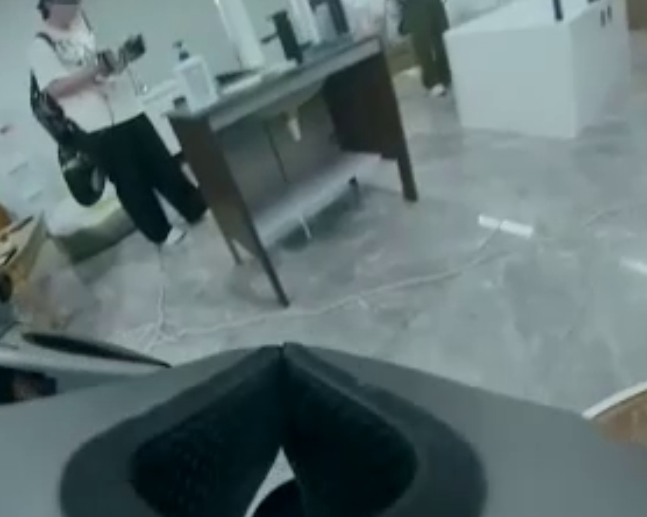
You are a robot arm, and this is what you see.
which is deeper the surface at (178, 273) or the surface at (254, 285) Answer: The surface at (178, 273).
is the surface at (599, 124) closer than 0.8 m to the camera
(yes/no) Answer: No.
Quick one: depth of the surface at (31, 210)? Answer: 2.71 m.
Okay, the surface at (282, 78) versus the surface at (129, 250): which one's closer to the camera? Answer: The surface at (282, 78).
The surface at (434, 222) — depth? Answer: 1.39 m.
